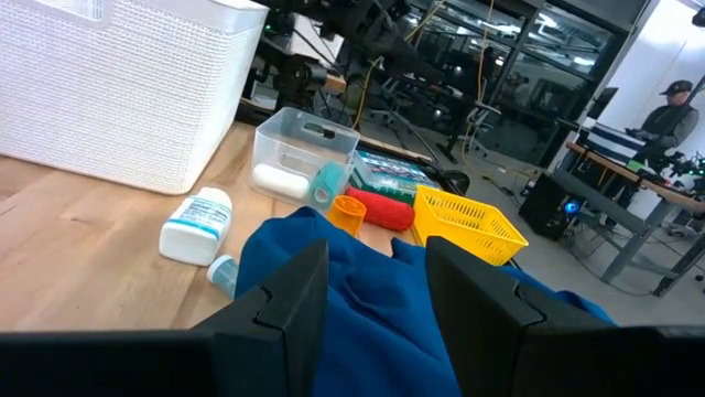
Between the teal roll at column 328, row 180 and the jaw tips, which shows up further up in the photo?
The teal roll at column 328, row 180 is further up in the photo.
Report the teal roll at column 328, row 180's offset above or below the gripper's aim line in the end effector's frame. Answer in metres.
For the arm to point straight at the teal roll at column 328, row 180, its up/down shift in the gripper's own frame is 0.092 metres down.
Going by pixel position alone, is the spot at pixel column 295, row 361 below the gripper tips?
Yes.
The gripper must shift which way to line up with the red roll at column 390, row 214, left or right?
I'm going with right.
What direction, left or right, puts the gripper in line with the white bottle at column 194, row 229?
Pretty sure it's left.
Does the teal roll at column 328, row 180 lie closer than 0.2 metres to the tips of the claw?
no
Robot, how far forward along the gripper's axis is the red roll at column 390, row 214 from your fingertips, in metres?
Still 0.378 metres.
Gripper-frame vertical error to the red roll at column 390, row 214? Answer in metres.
The TCP, moving up or down in the gripper's frame to center on the red roll at column 390, row 214, needs to go 0.147 metres down.
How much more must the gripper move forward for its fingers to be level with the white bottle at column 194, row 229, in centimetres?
Still 18.7 centimetres.
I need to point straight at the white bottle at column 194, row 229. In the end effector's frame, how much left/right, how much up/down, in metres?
Go 0.146 metres to the left and 0.080 metres down.
